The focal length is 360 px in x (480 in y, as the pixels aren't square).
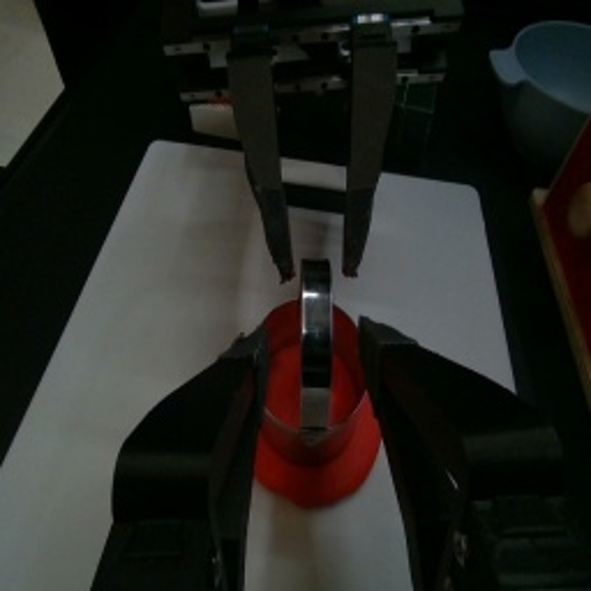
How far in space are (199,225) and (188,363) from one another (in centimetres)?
8.7

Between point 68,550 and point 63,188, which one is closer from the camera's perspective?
point 68,550

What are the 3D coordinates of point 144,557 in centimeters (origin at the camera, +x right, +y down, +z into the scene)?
(-2.8, 3.6, 6.6)

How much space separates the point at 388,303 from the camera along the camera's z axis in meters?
0.234

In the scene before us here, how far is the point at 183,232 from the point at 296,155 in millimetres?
111

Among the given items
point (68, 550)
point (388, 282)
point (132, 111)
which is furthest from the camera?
point (132, 111)

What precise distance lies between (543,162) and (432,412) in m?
0.299

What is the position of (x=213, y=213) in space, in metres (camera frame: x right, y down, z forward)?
(-0.060, -0.046, 0.270)

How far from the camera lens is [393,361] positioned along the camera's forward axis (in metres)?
0.106

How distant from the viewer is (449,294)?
0.781 feet

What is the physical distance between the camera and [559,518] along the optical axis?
0.068 metres

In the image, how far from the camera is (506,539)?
0.216 feet

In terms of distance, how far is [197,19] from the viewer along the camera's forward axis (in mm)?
167

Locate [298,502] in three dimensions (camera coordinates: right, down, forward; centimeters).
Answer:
(0.3, 7.5, 17.6)

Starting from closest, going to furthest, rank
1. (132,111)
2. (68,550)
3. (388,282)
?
(68,550) < (388,282) < (132,111)

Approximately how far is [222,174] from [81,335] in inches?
5.45

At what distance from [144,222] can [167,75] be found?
0.546 feet

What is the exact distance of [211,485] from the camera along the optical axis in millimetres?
70

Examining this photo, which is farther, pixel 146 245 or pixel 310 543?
pixel 146 245

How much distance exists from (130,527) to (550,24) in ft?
1.532

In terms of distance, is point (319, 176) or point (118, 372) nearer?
point (118, 372)

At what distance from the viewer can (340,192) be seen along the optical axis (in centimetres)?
28.7

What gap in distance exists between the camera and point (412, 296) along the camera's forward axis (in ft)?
0.776
